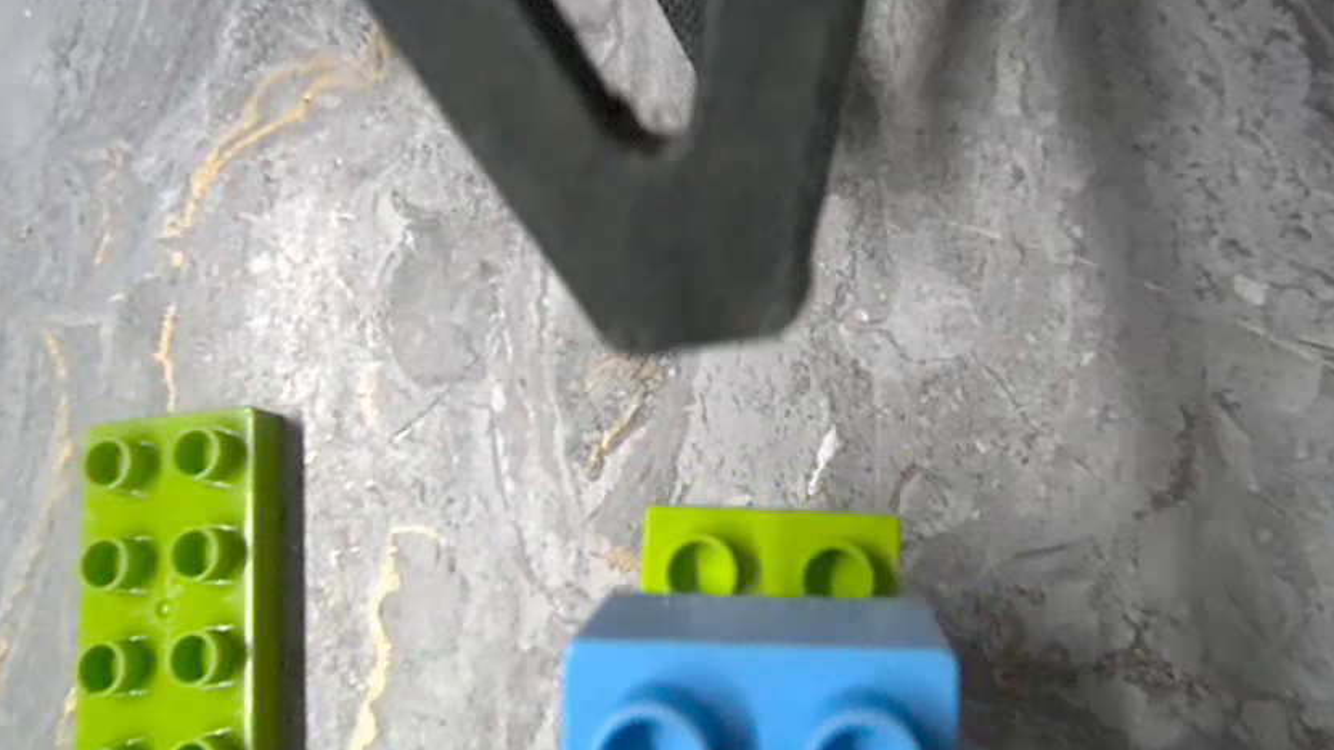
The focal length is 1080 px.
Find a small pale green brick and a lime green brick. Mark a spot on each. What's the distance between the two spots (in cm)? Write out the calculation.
Small pale green brick: pixel (707, 550), depth ≈ 13.9 cm
Lime green brick: pixel (184, 482), depth ≈ 18.7 cm
Offset across the image ≈ 9.3 cm
Depth offset = 18.7 − 13.9 = 4.8 cm
Straight-line distance = √(offset across the image² + depth offset²) = √(9.3² + 4.8²) = 10.5 cm
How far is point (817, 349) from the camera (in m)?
0.19
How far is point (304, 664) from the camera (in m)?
0.19
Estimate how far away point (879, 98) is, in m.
0.20
